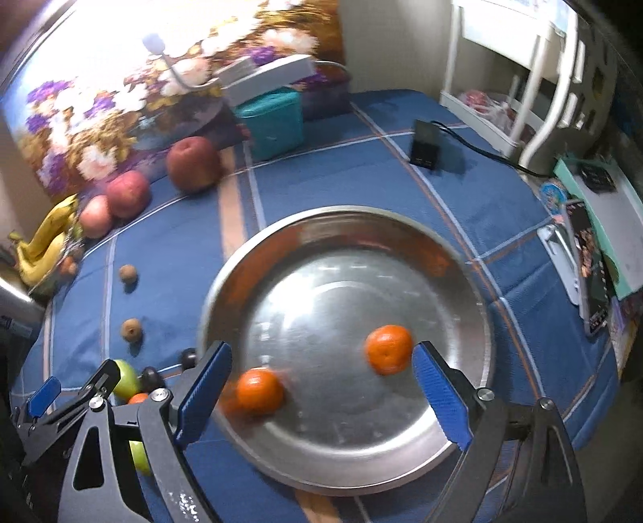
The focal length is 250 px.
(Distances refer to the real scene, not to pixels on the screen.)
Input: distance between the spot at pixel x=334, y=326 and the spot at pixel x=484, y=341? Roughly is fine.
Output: about 0.13 m
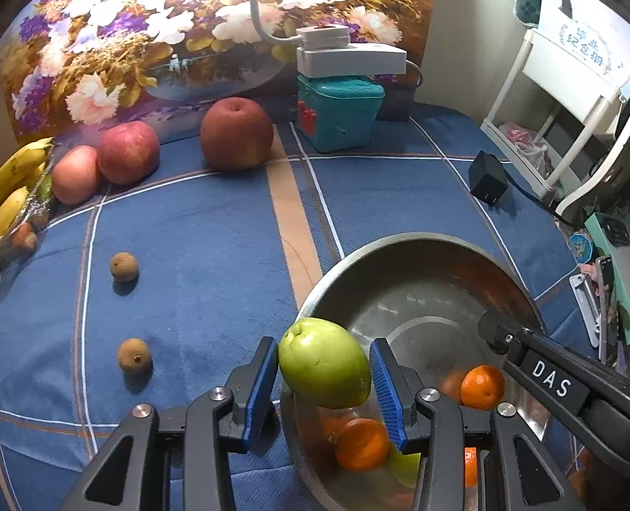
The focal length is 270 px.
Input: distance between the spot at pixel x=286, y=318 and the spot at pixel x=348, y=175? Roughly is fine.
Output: about 0.17 m
